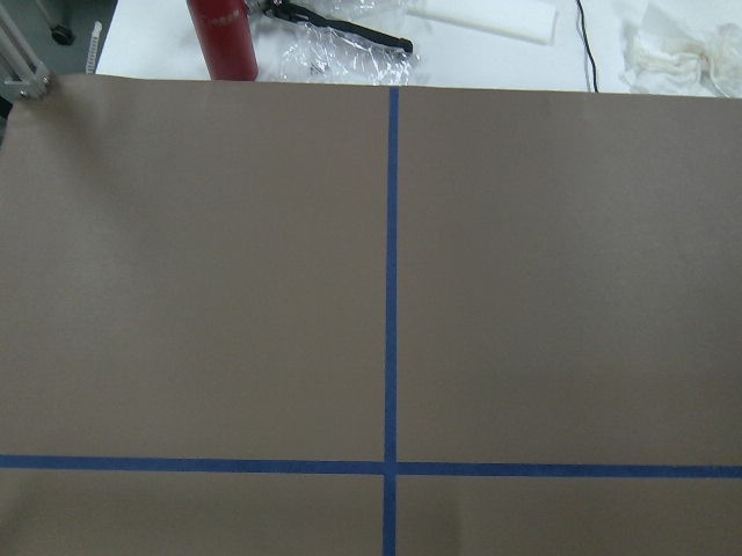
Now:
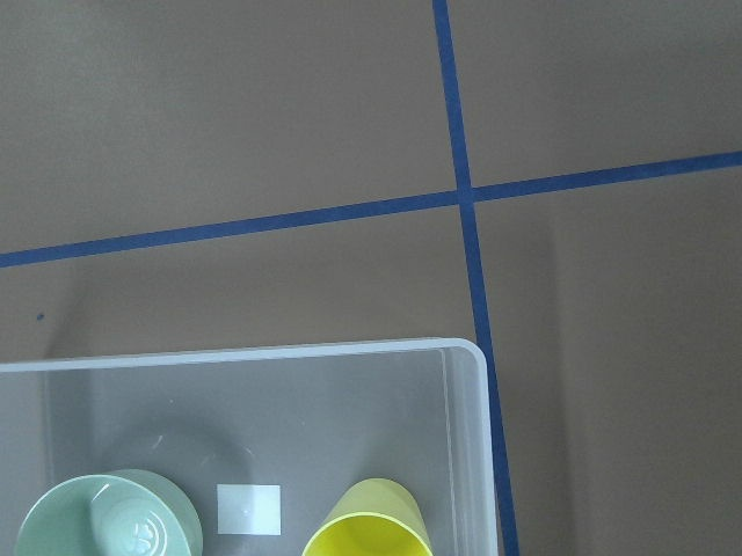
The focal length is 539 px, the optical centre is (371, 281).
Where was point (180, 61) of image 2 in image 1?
[178, 317]
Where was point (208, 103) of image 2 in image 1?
[191, 354]
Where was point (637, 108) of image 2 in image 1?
[533, 416]
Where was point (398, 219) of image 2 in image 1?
[330, 480]
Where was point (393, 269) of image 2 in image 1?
[318, 526]
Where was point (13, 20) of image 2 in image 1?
[52, 261]
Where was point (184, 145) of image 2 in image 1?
[162, 385]
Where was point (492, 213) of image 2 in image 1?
[410, 487]
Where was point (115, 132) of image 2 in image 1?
[106, 364]
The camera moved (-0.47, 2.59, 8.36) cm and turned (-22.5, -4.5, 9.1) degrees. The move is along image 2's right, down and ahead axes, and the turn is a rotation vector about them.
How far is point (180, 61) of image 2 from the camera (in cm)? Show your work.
Match in image 1: (178, 317)
Lens distortion: small
Without the rotation = (178, 317) rotated by (22.5, 4.5, -9.1) degrees = (209, 130)
Shift in y = 130 - 61 = 69 px
Pixels from centre = 130 - 281 = -151 px
Depth = (focal length * move down - pixels from centre * move ahead) / shift = (539 * 2.59 - (-151) * 8.36) / 69 = (1396.01 - (-1262.36)) / 69 = 2658.37 / 69 = 38.5 cm
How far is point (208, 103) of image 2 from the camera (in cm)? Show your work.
Match in image 1: (191, 354)
Lens distortion: small
Without the rotation = (191, 354) rotated by (22.5, 4.5, -9.1) degrees = (232, 165)
Shift in y = 165 - 103 = 62 px
Pixels from centre = 165 - 281 = -116 px
Depth = (focal length * move down - pixels from centre * move ahead) / shift = (539 * 2.59 - (-116) * 8.36) / 62 = (1396.01 - (-969.76)) / 62 = 2365.77 / 62 = 38.2 cm
